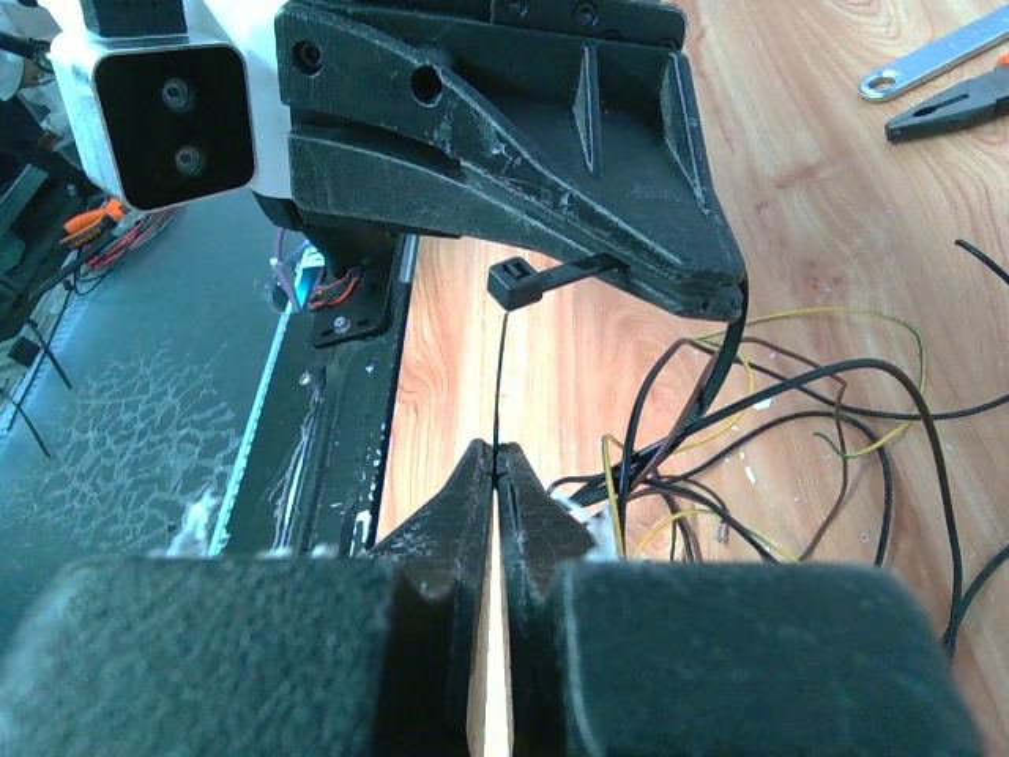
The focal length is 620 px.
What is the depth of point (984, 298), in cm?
29.9
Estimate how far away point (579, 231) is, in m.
0.124
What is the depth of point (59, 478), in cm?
54.1
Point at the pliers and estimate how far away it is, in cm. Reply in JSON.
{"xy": [975, 101], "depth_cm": 34.8}
